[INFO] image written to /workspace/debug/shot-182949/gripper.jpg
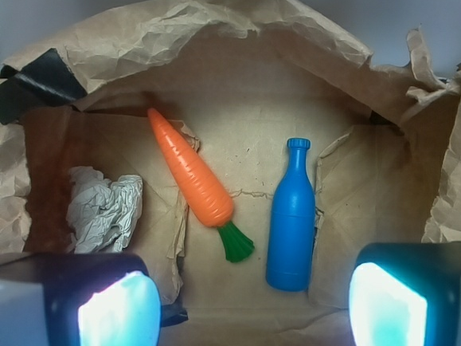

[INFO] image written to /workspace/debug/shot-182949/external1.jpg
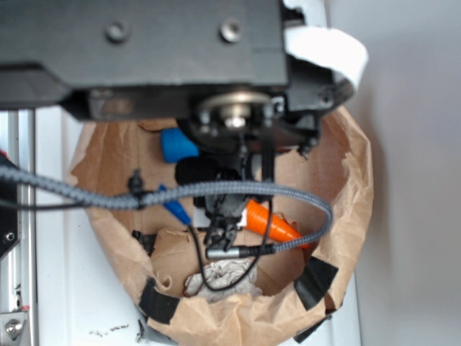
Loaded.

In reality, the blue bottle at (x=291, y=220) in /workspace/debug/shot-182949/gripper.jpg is 1.2 inches wide.
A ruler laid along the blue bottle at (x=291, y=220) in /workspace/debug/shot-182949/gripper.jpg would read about 4.3 inches.
